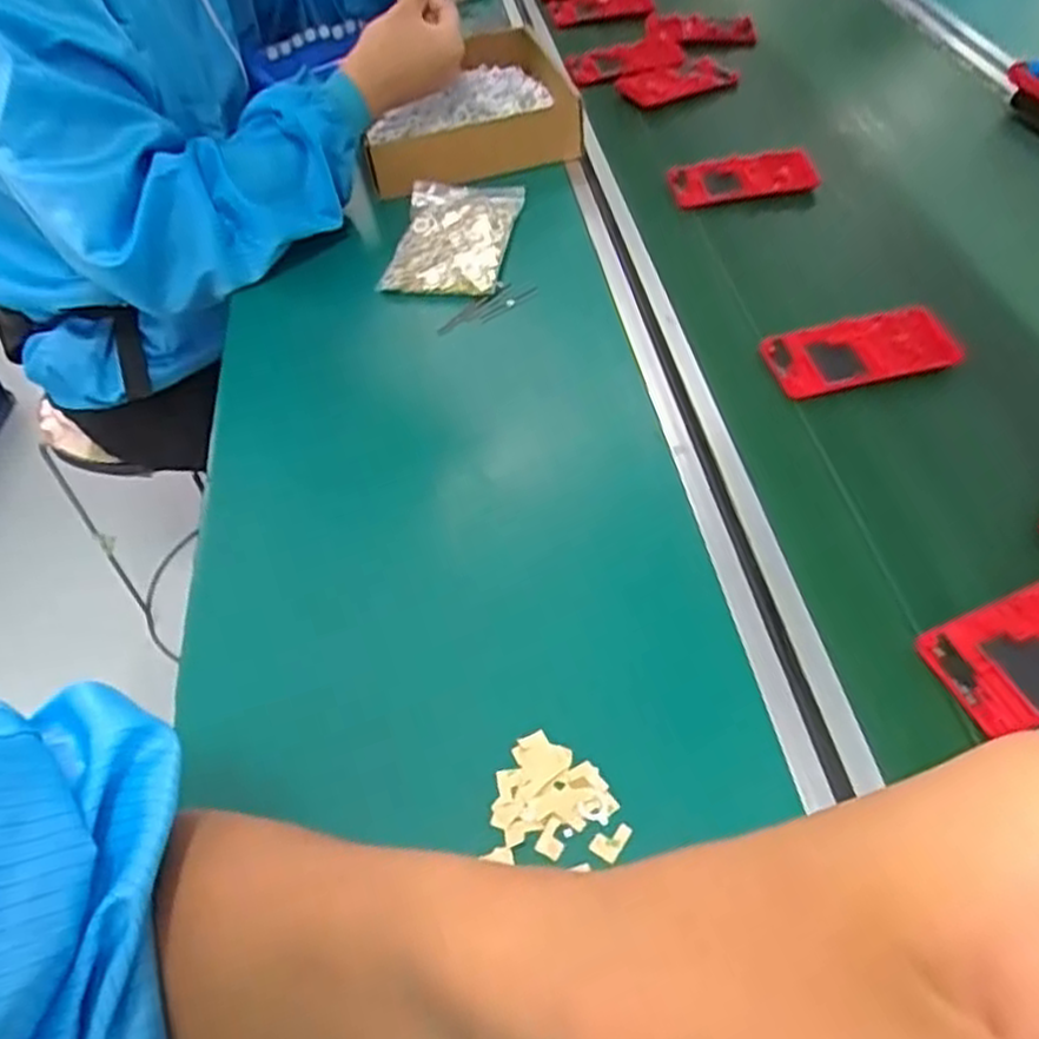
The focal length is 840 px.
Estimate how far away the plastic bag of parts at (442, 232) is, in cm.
70.4
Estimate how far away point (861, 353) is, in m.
0.570
